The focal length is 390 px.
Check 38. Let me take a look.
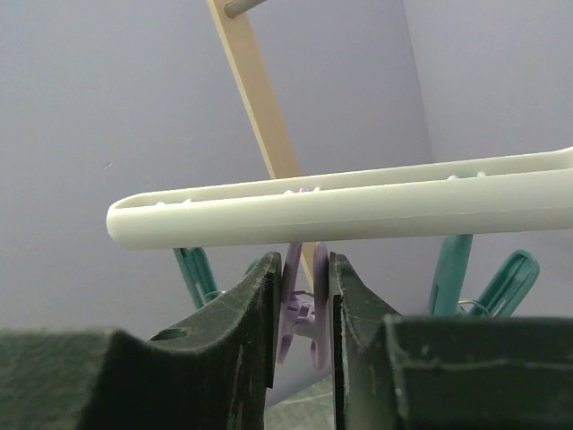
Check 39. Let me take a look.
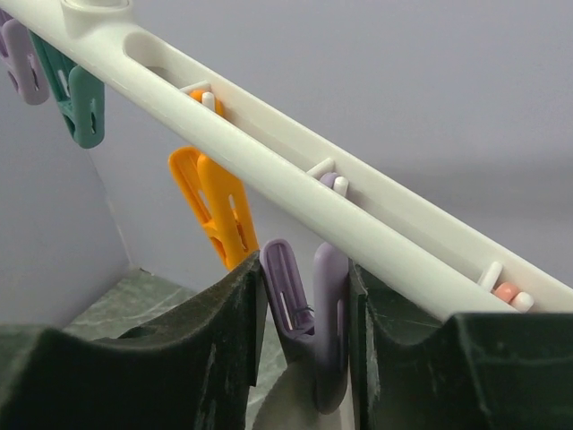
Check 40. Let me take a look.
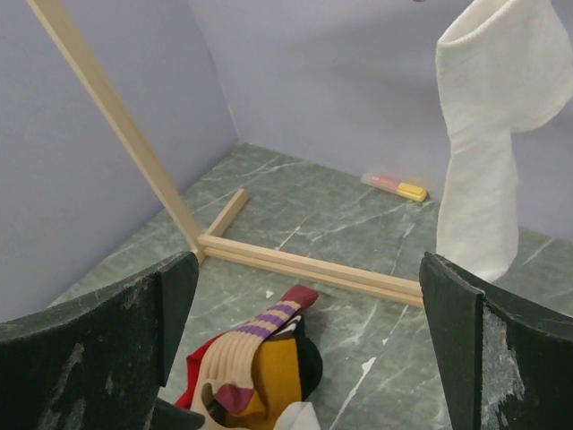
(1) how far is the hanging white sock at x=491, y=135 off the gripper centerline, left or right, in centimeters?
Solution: right by 11.1 centimetres
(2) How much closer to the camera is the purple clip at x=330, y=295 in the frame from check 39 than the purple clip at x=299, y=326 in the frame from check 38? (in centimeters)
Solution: 2.7 centimetres
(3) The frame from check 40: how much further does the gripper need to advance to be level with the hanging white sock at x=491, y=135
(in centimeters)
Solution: 11.3 centimetres
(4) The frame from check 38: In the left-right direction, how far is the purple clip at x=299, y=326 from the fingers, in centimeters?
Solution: left by 0.3 centimetres
